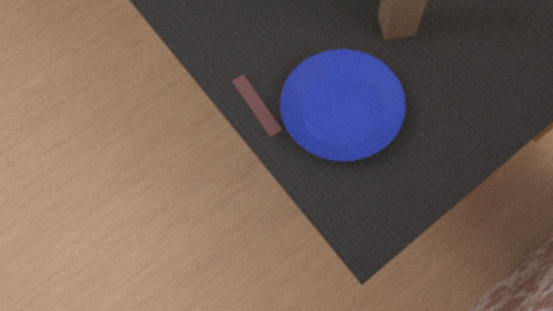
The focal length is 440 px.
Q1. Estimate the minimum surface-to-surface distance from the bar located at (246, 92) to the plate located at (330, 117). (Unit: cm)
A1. Around 1.9 cm

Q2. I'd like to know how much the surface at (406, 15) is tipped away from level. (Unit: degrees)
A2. Around 90 deg

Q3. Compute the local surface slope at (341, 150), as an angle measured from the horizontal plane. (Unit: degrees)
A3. Around 29 deg

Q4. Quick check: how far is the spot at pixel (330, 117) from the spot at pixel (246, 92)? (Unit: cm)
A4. Around 16.3 cm

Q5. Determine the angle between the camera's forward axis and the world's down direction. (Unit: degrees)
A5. Around 22 deg

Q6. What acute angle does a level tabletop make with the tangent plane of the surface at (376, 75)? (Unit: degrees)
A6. Around 32 deg

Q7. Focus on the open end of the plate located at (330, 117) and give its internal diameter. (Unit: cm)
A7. Around 21.7 cm

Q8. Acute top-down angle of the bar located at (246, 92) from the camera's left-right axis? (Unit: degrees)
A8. Around 58 deg

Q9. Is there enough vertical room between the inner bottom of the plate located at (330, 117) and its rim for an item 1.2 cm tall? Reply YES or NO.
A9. YES

